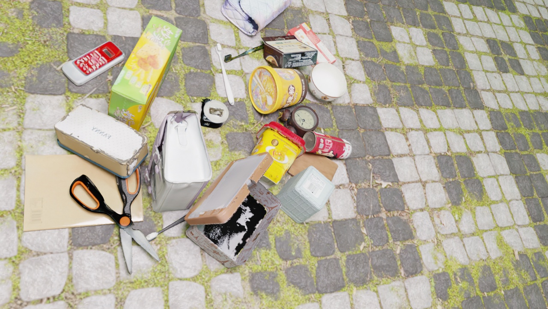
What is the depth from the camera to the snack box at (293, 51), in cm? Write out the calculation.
Edges: (263, 54), (317, 51)
True size across the view: about 14.9 cm
Apparent size = sqrt((317 - 263)^2 + (54 - 51)^2) = 54 px
Focal length: about 390 px
Distance from the camera = focal length * true size / apparent size = 390 * 14.9 / 54 = 107.6 cm
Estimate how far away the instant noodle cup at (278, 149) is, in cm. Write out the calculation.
Edges: (301, 137), (261, 183)
True size across the view: about 14.3 cm
Apparent size = sqrt((301 - 261)^2 + (183 - 137)^2) = 61 px
Distance from the camera = focal length * true size / apparent size = 390 * 14.3 / 61 = 91.4 cm
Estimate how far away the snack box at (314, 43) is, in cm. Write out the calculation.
Edges: (294, 27), (332, 63)
True size across the view: about 15.6 cm
Apparent size = sqrt((332 - 294)^2 + (63 - 27)^2) = 52 px
Distance from the camera = focal length * true size / apparent size = 390 * 15.6 / 52 = 117.0 cm
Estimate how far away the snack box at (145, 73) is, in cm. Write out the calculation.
Edges: (168, 22), (119, 120)
True size across the view: about 23.5 cm
Apparent size = sqrt((168 - 119)^2 + (120 - 22)^2) = 110 px
Distance from the camera = focal length * true size / apparent size = 390 * 23.5 / 110 = 83.3 cm
